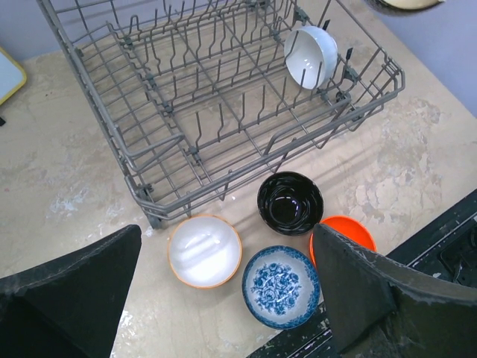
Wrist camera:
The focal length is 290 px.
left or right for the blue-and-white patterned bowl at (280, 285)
right
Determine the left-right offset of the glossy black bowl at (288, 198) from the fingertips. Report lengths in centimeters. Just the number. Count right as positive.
9.5
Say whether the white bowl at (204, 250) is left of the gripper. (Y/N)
Y.
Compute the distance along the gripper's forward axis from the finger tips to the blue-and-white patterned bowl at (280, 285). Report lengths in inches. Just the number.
4.5
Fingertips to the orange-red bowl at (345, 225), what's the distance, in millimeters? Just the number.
397
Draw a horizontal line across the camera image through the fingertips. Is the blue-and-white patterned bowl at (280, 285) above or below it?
Below.
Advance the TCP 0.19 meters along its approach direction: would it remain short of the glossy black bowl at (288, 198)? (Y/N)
Y.
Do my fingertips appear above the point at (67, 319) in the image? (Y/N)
Y.
